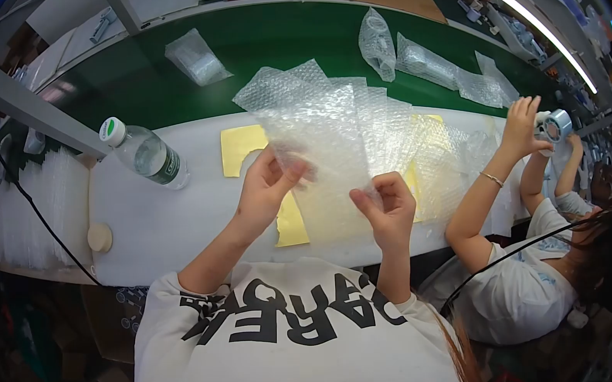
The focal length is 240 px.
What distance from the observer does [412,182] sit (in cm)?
45.6

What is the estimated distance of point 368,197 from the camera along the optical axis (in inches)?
10.67

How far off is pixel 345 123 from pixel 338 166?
0.154ft

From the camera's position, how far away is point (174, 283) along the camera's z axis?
0.946 feet

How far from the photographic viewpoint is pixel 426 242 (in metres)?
0.441

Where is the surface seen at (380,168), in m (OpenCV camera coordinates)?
(0.130, -0.040, 0.403)

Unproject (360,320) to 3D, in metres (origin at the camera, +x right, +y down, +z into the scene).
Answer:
(0.062, 0.142, 0.230)

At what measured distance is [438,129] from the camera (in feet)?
1.602

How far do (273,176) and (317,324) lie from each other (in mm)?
185

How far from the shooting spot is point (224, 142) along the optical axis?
439 millimetres

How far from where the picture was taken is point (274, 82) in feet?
1.511

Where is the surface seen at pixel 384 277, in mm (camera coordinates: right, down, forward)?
(113, 121, 308)

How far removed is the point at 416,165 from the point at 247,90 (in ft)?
1.258

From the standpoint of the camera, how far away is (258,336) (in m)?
0.199

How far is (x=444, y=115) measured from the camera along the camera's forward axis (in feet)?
1.649

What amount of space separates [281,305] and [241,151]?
0.994 feet
